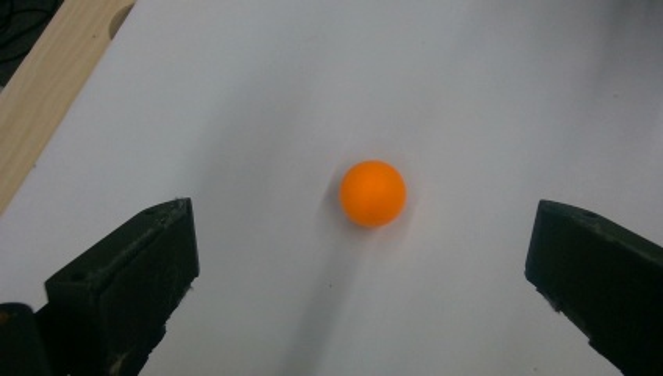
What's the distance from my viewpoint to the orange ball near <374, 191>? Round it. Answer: roughly 0.20 metres
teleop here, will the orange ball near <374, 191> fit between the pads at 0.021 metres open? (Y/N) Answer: N
